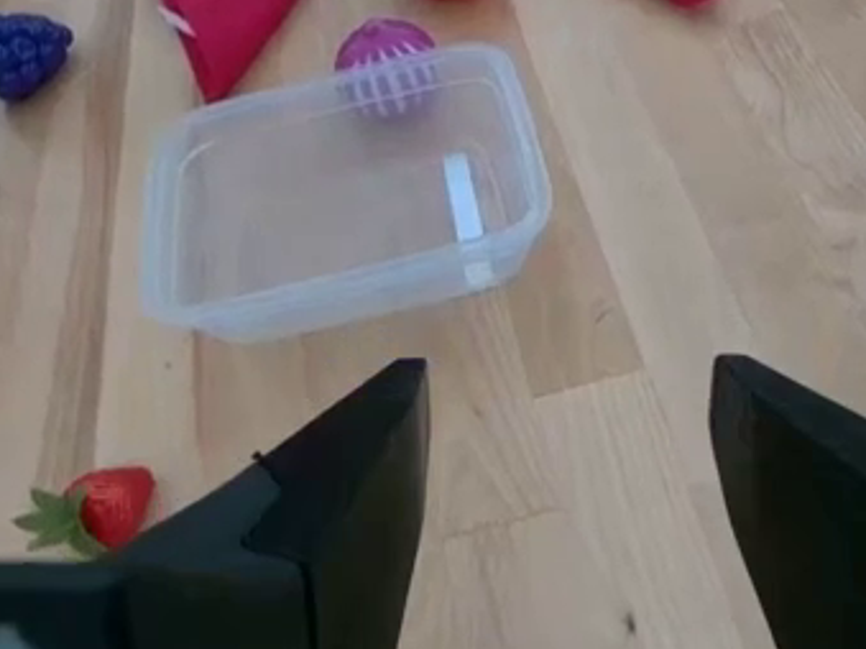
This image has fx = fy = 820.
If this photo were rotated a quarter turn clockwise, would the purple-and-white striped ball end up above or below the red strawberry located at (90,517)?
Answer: Below
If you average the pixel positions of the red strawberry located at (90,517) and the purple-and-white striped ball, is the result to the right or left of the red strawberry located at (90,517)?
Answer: Right
